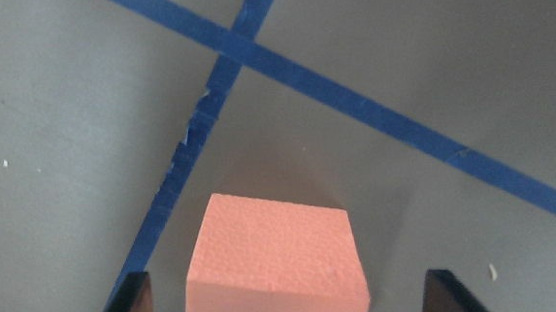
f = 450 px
Q: What's the camera's distance to the orange block, in cm? Answer in JSON.
A: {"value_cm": 14.6}
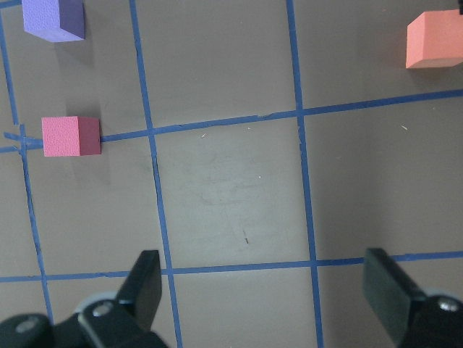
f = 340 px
Q: What's the camera's distance to the orange block, in cm? Answer in JSON.
A: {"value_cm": 41.7}
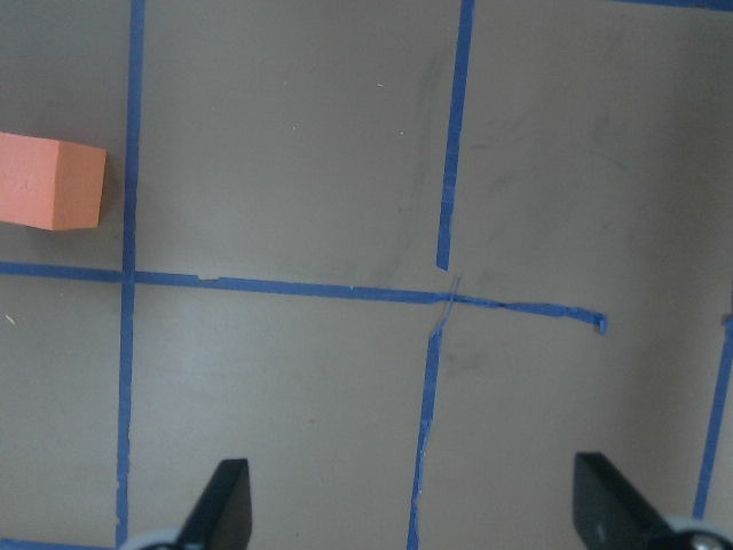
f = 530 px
Q: What's the camera's distance to the orange block, in cm? Answer in JSON.
A: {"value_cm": 34.5}
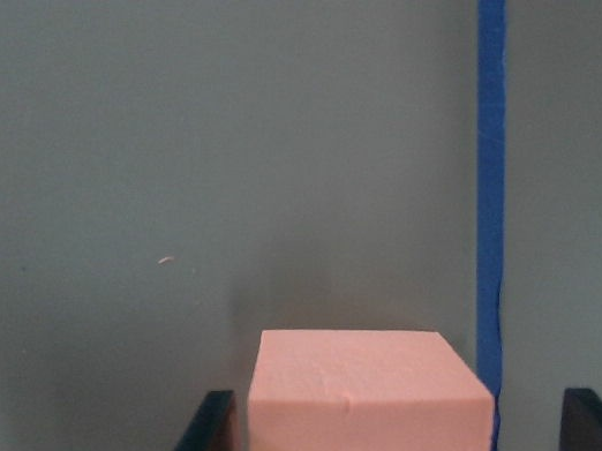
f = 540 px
Q: What's the camera's distance to the orange block, in cm? Answer in JSON.
A: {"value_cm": 13.2}
